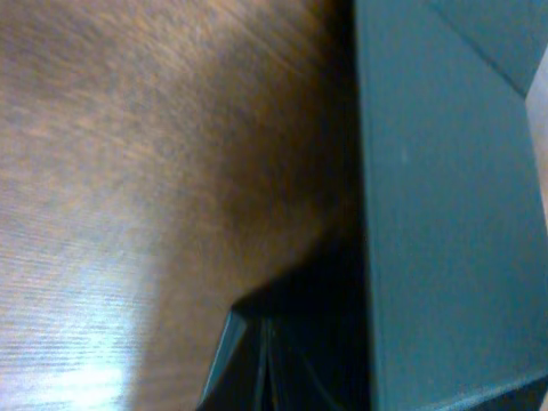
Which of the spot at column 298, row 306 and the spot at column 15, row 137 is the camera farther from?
the spot at column 298, row 306
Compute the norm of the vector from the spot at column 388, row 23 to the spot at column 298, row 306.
approximately 140 millimetres
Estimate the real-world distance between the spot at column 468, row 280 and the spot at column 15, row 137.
approximately 173 millimetres
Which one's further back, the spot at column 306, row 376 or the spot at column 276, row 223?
the spot at column 276, row 223
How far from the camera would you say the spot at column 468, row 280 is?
approximately 156 millimetres
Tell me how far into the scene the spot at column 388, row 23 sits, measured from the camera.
approximately 152 millimetres
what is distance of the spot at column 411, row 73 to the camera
approximately 156 millimetres
